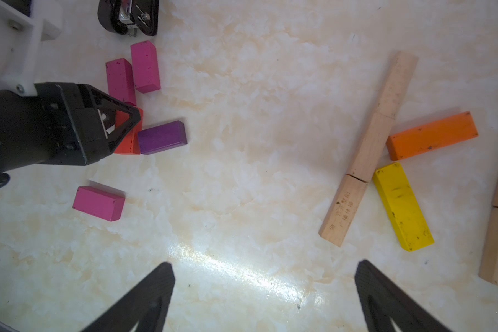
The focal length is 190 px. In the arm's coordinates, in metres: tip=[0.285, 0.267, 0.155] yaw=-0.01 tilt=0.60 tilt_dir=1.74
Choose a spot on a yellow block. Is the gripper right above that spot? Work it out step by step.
Yellow block: pixel (402, 207)
Where the gripper would land: (274, 224)
Error right in the image ≈ 0.145 m
Error up in the image ≈ 0.023 m
Image right, in the arm's axes = (cos(yaw), sin(yaw)) = (cos(-0.01), sin(-0.01)) = (1.000, -0.010)
Image up, in the arm's axes = (-sin(yaw), cos(yaw)) = (0.010, 1.000)
Move = error right × image right + error up × image up = 0.145 × (1.000, -0.010) + 0.023 × (0.010, 1.000) = (0.145, 0.022) m
Target = tip + move = (0.285, 0.267) + (0.145, 0.022) = (0.430, 0.289) m
Distance to move = √(0.145² + 0.022²) = 0.147 m
Lined up (within 0.02 m)? 0.147 ≥ 0.02, so no
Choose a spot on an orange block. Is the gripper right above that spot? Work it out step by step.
Orange block: pixel (432, 135)
Where the gripper would land: (274, 224)
Error right in the image ≈ 0.179 m
Error up in the image ≈ 0.100 m
Image right, in the arm's axes = (cos(yaw), sin(yaw)) = (cos(-0.01), sin(-0.01)) = (1.000, -0.010)
Image up, in the arm's axes = (-sin(yaw), cos(yaw)) = (0.010, 1.000)
Move = error right × image right + error up × image up = 0.179 × (1.000, -0.010) + 0.100 × (0.010, 1.000) = (0.180, 0.098) m
Target = tip + move = (0.285, 0.267) + (0.180, 0.098) = (0.465, 0.365) m
Distance to move = √(0.180² + 0.098²) = 0.205 m
Lined up (within 0.02 m)? 0.205 ≥ 0.02, so no
